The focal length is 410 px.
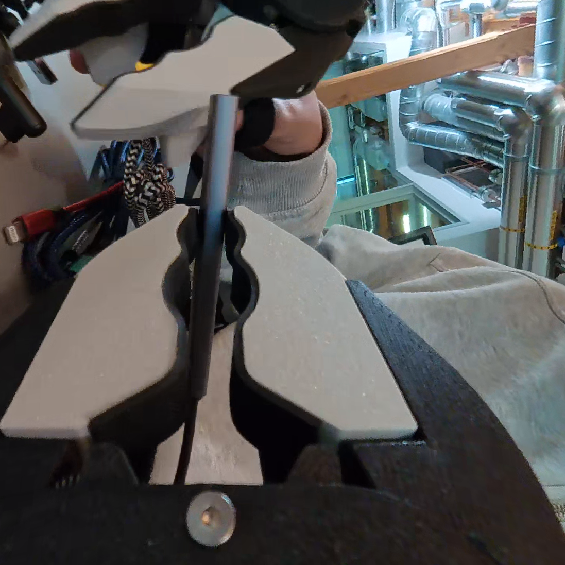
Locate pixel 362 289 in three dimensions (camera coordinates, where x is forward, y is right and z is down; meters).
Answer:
(0.095, 0.016, 0.000)

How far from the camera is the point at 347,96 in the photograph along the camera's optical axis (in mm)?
2798

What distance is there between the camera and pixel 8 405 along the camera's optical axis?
64 millimetres

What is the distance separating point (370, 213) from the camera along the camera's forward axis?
4.938m

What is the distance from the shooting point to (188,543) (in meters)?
0.051

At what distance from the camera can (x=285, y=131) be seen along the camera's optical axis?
23.5 cm

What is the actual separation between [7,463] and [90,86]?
0.836ft

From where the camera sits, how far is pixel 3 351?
71mm

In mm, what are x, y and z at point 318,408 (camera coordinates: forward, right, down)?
(71, 5, 19)

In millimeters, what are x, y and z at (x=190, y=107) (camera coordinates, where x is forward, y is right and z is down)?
(137, -33, -63)

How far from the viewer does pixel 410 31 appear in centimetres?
388.1

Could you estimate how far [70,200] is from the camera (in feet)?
0.599

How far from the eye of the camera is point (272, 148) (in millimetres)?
253
